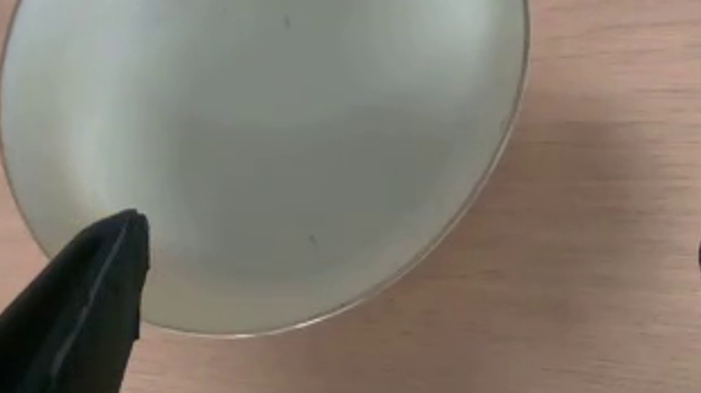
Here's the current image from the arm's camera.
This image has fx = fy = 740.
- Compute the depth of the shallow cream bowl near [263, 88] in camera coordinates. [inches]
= 8.3
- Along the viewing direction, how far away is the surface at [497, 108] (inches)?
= 7.0
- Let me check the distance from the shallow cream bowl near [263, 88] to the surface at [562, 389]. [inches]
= 4.5
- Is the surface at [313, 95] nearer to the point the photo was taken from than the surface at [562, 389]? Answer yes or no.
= no
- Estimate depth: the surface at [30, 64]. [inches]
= 8.1
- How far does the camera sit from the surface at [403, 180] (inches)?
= 7.5
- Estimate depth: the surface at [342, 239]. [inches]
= 7.6
